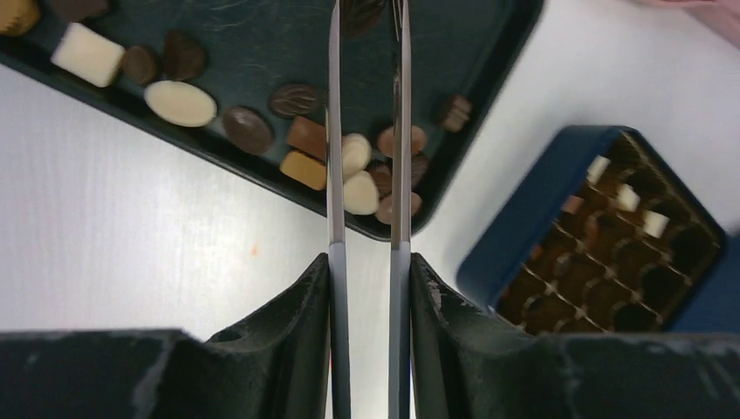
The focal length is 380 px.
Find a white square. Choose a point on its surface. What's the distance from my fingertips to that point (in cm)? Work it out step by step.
Where the fingertips would meet: at (371, 258), depth: about 14.9 cm
White square: at (88, 56), depth: about 21.8 cm
Forward = object depth - fingertip depth = 21.8 - 14.9 = 6.9 cm
Right of the fingertips: about -16.6 cm
Down from the fingertips: about -10.9 cm
Distance = sqrt(forward^2 + right^2 + down^2) = sqrt(6.9^2 + (-16.6)^2 + (-10.9)^2) = 21.0 cm
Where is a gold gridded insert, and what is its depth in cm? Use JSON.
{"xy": [605, 279], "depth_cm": 33.1}
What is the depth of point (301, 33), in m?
0.261
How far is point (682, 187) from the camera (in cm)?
31.0
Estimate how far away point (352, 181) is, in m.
0.269
